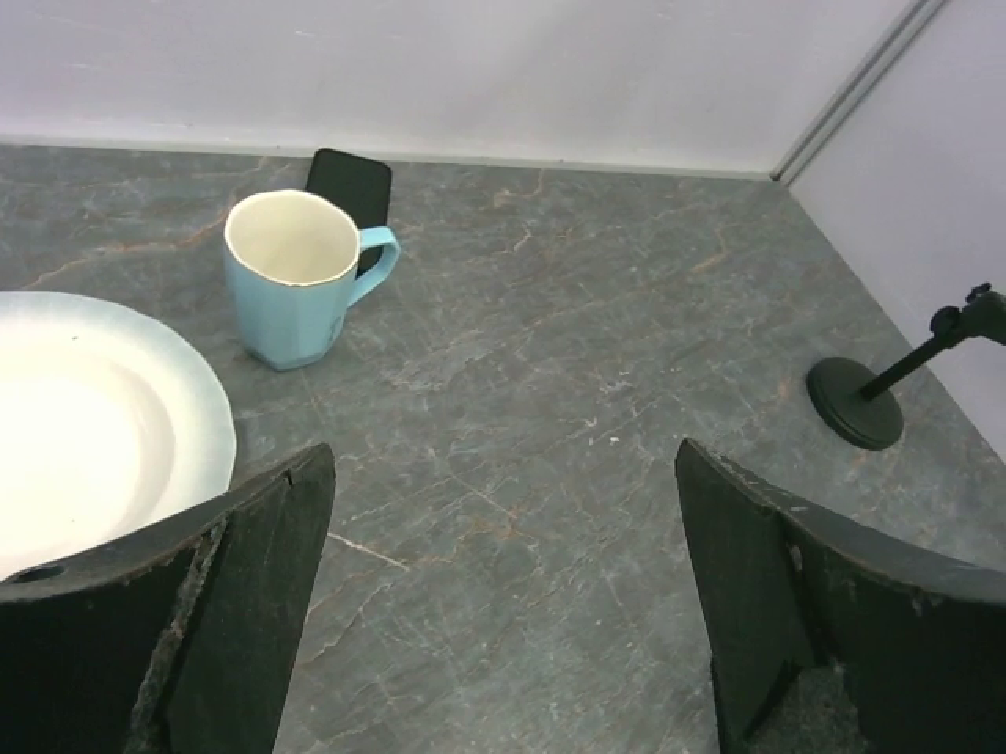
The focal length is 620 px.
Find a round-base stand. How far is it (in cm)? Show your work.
Location: (871, 424)
Opposite edges: (819, 362), (890, 446)
Apparent size = √((890 - 819)² + (446 - 362)²) = 110 px
Real size ≈ 11.1 cm
Distance = focal length × real size / apparent size = 620 × 11.1 / 110 = 62.6 cm
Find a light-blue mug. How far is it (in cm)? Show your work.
Location: (294, 247)
Opposite edges: (239, 330), (337, 209)
Apparent size = √((337 - 239)² + (330 - 209)²) = 156 px
Real size ≈ 10.5 cm
Distance = focal length × real size / apparent size = 620 × 10.5 / 156 = 41.7 cm
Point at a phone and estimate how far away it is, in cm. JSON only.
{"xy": [354, 181], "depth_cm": 58.1}
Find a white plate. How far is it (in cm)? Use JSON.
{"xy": [117, 424], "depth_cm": 34.8}
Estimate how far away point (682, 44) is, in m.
0.693
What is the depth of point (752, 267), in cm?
75.4
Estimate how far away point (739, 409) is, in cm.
60.3
